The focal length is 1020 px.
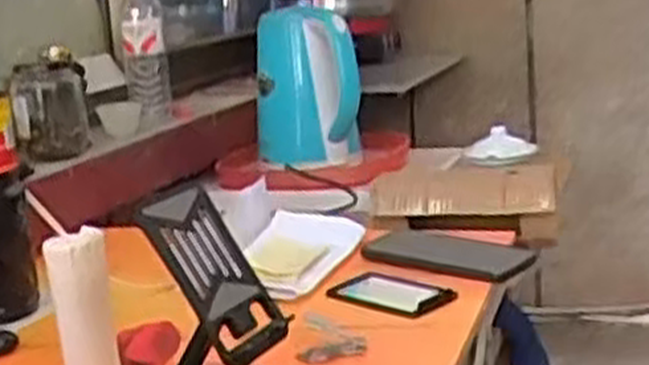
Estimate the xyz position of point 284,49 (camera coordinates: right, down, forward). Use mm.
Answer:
(-61, -202, 1543)

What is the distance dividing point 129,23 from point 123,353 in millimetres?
740

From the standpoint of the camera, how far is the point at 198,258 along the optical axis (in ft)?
2.12

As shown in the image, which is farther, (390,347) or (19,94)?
(19,94)

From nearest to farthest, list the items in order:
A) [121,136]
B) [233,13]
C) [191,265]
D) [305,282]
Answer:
[191,265], [305,282], [121,136], [233,13]

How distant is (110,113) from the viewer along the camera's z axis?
4.666 feet

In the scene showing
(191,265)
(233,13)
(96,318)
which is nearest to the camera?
(191,265)

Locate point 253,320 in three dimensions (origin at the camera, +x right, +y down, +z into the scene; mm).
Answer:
(-45, 87, 646)

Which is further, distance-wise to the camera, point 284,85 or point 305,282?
point 284,85

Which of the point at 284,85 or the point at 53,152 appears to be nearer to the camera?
the point at 53,152

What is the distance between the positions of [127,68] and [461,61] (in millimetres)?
653

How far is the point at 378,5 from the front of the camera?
208.6 cm

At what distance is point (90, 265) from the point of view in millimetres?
740

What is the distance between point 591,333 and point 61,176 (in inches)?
46.90

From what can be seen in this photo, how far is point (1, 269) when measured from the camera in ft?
3.09

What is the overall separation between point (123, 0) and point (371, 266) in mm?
677

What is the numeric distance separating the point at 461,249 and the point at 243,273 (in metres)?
0.41

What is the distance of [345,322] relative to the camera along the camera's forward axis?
34.18 inches

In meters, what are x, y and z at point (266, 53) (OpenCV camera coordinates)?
(-0.091, -0.203, 1.598)

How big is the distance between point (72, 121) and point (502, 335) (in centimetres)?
68.4

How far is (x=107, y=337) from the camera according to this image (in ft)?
2.54

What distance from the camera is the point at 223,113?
163.7cm

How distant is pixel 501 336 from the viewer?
1488 millimetres
